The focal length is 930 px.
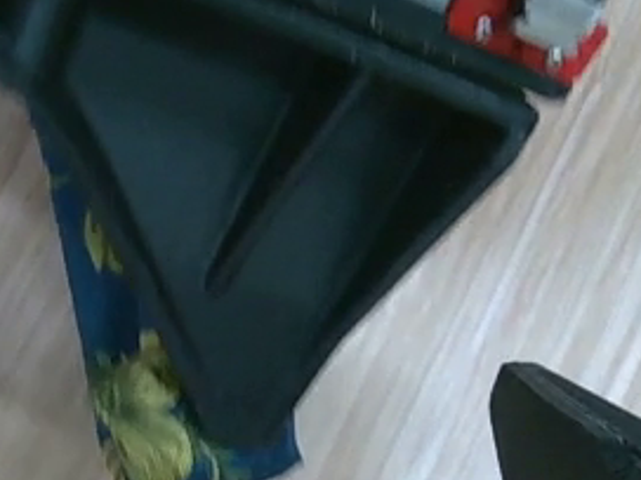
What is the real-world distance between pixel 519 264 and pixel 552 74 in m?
0.116

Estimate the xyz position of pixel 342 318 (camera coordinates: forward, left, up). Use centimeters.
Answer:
(14.6, -0.3, -1.2)

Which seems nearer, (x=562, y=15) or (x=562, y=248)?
(x=562, y=15)

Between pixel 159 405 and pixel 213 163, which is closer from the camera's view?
pixel 213 163

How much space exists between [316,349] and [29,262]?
0.091 meters

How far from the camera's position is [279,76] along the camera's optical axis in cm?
12.5

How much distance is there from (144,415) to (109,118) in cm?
5.7

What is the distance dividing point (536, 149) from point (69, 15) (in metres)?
0.148

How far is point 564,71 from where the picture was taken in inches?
4.48

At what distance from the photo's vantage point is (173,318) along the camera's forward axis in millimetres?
142

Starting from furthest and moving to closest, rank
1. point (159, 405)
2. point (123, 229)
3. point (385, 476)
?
point (385, 476) → point (159, 405) → point (123, 229)

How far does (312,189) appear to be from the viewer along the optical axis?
13.5cm

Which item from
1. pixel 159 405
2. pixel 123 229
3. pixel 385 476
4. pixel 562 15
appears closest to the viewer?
pixel 562 15

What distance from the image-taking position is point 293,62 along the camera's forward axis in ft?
0.409

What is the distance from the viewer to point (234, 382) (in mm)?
151

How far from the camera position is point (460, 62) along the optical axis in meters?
0.112

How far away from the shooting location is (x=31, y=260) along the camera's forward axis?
21.1 cm

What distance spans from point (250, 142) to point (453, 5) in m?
0.036

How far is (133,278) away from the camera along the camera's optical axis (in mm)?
136

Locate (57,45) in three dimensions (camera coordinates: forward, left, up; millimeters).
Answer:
(109, 31, 23)

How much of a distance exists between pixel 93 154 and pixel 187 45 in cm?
1.9

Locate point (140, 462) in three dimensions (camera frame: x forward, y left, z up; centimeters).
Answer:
(15.7, 3.1, -3.9)
